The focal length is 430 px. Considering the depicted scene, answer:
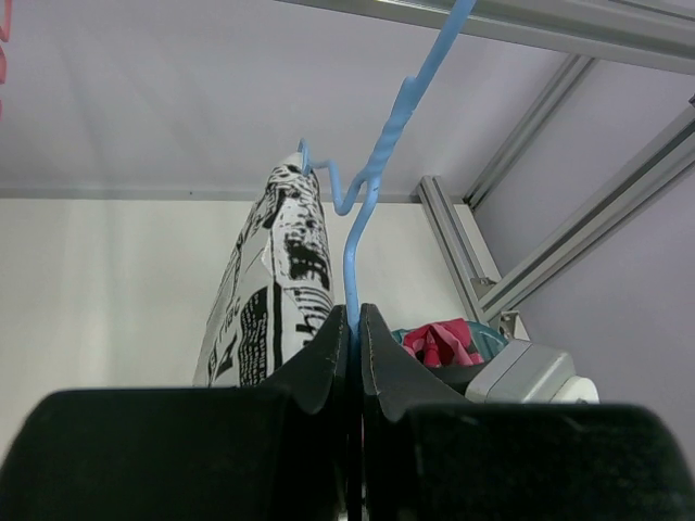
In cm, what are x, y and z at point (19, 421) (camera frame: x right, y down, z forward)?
(-36.8, 17.7, 46.2)

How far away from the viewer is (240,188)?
2.445ft

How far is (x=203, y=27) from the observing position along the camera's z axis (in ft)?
1.649

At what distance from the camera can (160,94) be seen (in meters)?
0.563

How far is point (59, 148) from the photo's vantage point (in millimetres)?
593

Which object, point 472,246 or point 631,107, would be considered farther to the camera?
point 472,246

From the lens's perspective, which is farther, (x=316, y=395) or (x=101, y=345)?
(x=101, y=345)

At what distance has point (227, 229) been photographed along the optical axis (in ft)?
2.236

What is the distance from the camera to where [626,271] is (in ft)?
2.003

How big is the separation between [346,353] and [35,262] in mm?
628

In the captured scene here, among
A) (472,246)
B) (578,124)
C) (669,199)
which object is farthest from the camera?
(472,246)

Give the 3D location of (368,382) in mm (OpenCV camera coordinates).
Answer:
(3, 23, 81)

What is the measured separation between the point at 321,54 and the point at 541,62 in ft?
1.166

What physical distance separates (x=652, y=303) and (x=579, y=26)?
46.1cm

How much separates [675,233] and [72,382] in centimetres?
77.6

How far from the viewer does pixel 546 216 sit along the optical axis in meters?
0.745

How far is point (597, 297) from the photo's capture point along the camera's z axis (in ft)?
2.151
